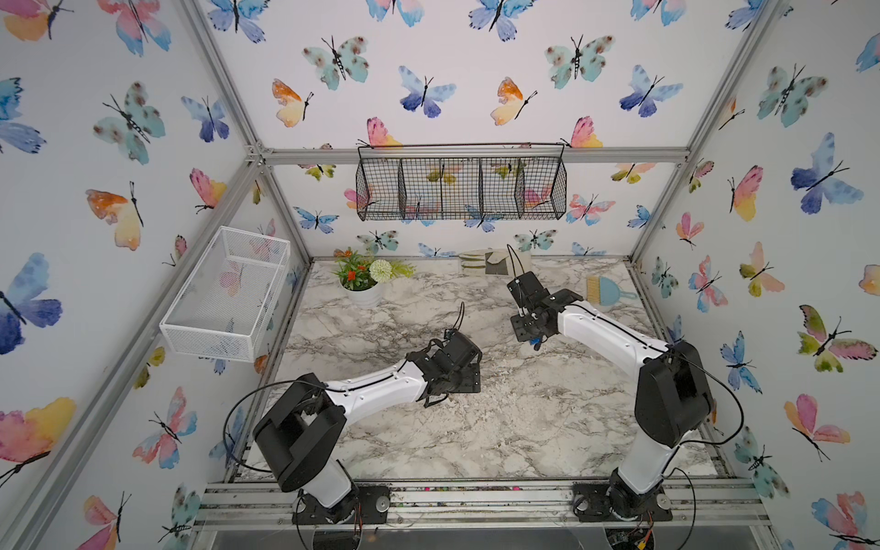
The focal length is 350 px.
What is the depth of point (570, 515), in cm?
74.6
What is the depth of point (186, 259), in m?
0.688
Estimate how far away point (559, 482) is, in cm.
78.4
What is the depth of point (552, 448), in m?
0.835
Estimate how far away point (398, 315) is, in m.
1.089
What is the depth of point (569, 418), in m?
0.881
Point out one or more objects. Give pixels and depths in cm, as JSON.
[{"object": "potted flower plant", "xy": [354, 272], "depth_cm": 97.7}, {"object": "blue dustpan brush", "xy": [601, 290], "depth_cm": 113.8}]
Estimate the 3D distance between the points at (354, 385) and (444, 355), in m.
0.218
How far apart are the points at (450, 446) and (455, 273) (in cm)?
56.1
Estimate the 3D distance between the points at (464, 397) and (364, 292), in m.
0.410
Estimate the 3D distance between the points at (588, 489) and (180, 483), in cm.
86.3
